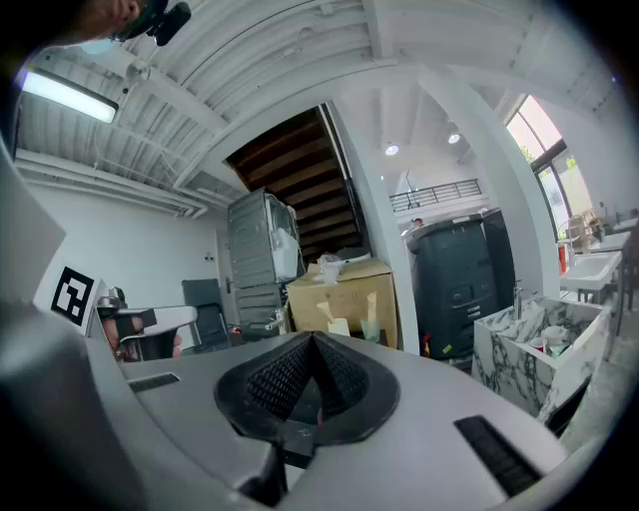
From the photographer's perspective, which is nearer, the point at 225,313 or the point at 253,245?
the point at 253,245

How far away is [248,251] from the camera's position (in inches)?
47.38

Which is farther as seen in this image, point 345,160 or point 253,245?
point 345,160

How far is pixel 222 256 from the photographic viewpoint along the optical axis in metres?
2.582

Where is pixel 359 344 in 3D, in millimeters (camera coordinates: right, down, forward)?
(27, 58, 87)

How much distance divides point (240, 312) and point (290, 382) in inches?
54.70

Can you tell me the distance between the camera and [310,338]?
10.0cm

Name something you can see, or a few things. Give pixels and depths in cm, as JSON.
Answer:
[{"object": "beige cup", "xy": [339, 326], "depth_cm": 58.3}, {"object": "green cup", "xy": [371, 328], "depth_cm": 53.7}]

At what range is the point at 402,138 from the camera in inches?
108.08

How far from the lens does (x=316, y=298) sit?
711 mm

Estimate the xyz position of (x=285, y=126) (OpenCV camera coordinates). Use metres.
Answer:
(-0.370, -1.433, 1.354)

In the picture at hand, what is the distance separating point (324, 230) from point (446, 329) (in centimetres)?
213.1

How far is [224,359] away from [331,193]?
212.7cm

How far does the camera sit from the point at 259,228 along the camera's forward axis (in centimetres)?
118.1

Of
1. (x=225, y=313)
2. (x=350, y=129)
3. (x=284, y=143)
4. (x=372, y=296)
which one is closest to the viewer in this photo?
(x=372, y=296)

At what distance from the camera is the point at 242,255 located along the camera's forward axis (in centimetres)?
122.2

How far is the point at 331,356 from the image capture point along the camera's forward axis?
0.083m

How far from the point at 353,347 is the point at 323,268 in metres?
0.766
